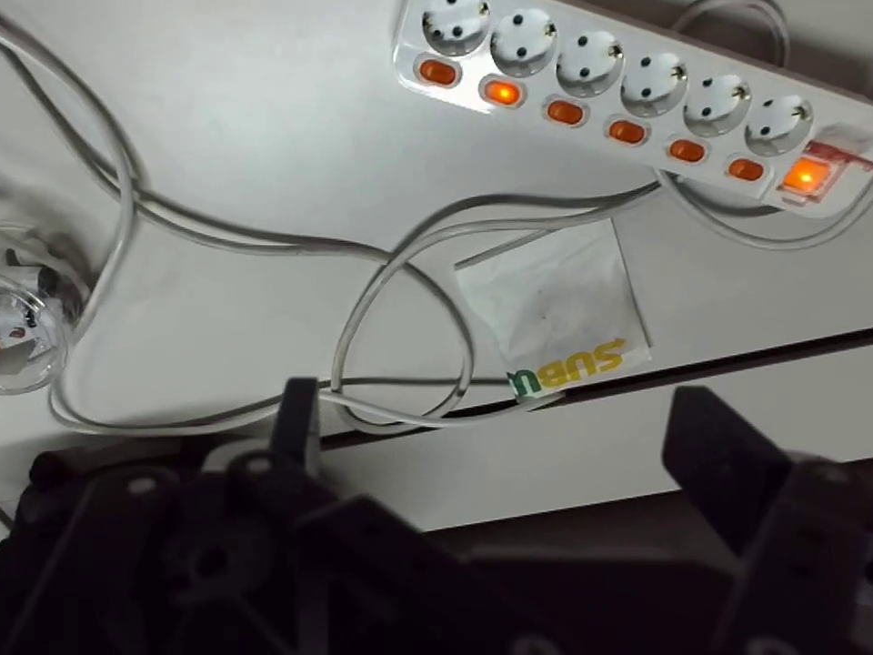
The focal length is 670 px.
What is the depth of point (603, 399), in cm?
62.8
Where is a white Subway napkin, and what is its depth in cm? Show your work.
Location: (552, 305)
Edge pixels: (487, 331), (629, 283)
Size in pixels = √((629 − 487)² + (331 − 283)²) = 150 px
True size ≈ 12.1 cm
Distance = focal length × true size / size in pixels = 670 × 12.1 / 150 = 54.0 cm
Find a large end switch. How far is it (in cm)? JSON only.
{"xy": [807, 176], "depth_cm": 43.5}
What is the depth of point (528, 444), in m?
0.67
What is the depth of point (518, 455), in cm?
67.5
